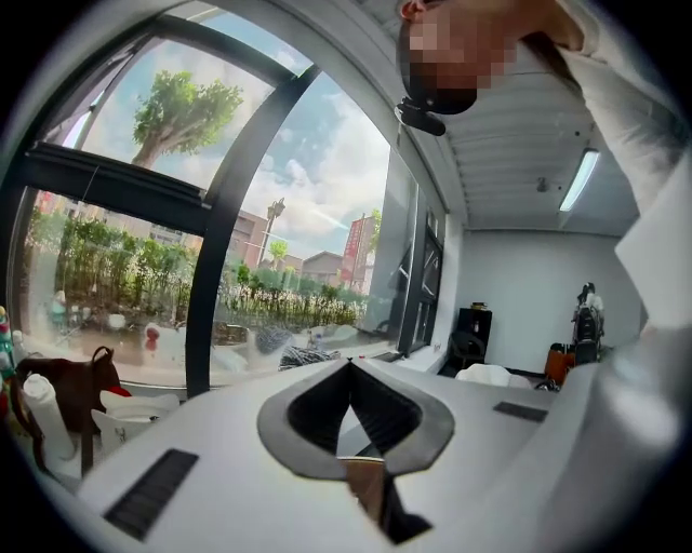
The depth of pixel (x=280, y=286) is 0.67 m.
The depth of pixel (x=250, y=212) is 0.53 m.
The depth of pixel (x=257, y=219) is 0.55 m.
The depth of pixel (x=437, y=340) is 2.08 m.
